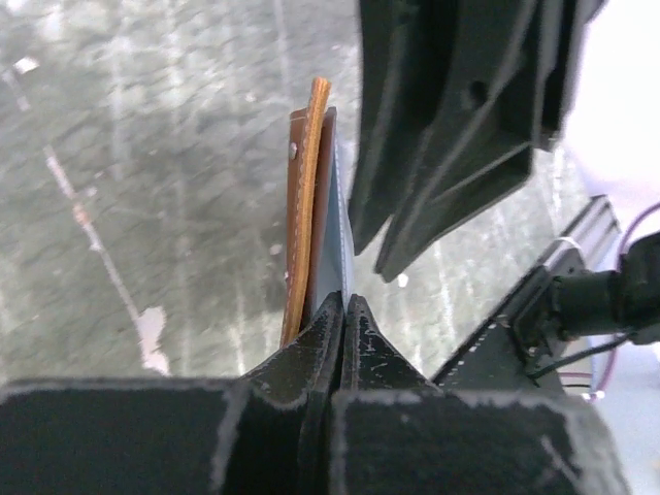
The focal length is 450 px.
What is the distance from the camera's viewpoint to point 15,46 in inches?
8.10

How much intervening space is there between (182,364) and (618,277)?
1.273 feet

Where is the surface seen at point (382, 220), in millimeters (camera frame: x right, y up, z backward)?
(23, 12, -192)

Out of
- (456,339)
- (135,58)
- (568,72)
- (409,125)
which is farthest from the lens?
(456,339)

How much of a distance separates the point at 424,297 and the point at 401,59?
21.1 cm

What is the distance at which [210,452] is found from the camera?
0.032m

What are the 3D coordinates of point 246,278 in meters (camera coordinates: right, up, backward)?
(-0.045, -0.017, -0.248)

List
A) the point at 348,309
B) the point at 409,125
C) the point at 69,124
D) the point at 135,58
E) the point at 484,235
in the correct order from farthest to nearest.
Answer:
the point at 484,235 > the point at 135,58 > the point at 69,124 > the point at 409,125 > the point at 348,309

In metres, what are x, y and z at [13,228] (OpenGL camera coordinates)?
(-0.127, 0.008, -0.190)

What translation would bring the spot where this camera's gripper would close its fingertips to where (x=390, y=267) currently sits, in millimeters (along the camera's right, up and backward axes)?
(17, 10, -26)

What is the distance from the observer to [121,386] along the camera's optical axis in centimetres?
3.6

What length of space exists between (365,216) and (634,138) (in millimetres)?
590

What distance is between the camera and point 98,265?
206 millimetres

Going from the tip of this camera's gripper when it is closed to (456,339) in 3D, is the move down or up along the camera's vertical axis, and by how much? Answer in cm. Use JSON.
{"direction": "down", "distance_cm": 5.5}

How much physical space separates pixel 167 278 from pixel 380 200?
111 mm

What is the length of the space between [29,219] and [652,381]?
74.7 centimetres

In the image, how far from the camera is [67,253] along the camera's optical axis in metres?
0.199

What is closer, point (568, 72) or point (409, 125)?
point (568, 72)

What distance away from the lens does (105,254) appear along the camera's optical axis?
0.208 meters

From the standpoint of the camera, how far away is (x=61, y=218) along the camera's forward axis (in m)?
0.201

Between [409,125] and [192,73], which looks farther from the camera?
[192,73]

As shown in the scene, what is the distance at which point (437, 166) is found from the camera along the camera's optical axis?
155 mm

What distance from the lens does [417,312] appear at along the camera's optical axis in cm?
32.5

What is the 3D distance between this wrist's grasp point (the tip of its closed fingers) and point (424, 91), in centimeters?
8.9

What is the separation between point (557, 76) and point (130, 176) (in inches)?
7.59

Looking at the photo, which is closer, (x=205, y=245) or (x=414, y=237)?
(x=414, y=237)

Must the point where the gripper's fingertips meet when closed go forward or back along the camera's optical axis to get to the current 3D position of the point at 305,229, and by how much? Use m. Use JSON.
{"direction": "back", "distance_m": 0.018}
